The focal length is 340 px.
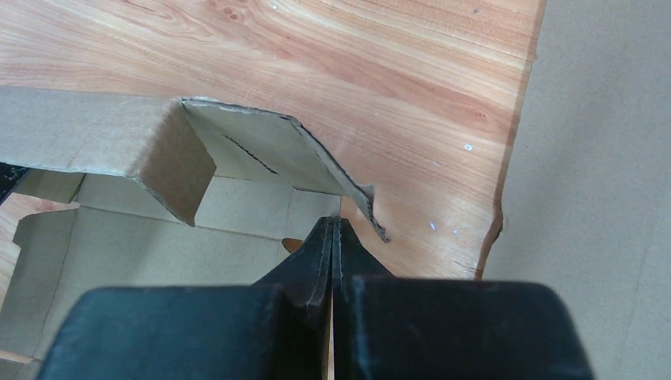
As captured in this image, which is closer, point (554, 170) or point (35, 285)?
point (554, 170)

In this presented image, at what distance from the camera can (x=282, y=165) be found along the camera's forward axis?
13.2 centimetres

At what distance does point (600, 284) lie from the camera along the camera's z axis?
14.2cm

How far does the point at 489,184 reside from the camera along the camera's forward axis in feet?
0.510

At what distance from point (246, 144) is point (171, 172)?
0.106ft

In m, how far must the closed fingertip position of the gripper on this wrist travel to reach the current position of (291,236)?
0.018

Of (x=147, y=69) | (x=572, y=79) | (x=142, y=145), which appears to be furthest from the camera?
(x=147, y=69)

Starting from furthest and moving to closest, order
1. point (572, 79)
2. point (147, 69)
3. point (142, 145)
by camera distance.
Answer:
point (147, 69), point (572, 79), point (142, 145)

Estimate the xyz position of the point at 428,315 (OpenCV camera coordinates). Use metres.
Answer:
(0.009, 0.012, 0.032)

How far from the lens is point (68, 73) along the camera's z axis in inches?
8.37

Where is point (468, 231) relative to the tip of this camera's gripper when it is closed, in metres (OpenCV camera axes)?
(0.069, 0.002, 0.007)

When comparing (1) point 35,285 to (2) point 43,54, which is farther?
(2) point 43,54

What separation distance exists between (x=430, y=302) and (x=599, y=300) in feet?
0.506

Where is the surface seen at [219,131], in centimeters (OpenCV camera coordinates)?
(-3.5, -1.8, 10.5)

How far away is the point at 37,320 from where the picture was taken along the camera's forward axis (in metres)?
0.176

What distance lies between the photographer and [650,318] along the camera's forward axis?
0.451 ft

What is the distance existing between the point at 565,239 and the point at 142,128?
0.164m

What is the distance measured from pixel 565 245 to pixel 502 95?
0.235 feet

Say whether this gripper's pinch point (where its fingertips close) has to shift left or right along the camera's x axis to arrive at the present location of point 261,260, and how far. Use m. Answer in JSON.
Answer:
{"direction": "left", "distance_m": 0.028}

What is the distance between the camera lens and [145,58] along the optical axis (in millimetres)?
200

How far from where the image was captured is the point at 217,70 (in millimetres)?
189

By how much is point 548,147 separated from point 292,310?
14.9 centimetres

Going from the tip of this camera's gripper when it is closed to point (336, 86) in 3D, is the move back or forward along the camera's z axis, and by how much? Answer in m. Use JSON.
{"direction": "forward", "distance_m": 0.024}

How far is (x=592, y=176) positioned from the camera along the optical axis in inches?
5.66

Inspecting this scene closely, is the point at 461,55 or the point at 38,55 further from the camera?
the point at 38,55

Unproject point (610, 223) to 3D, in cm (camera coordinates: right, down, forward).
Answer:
(11.8, 1.5, 14.2)

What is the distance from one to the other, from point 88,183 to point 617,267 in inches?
10.15
